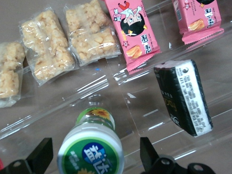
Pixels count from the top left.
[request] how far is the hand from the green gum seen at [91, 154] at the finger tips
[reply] 35 millimeters
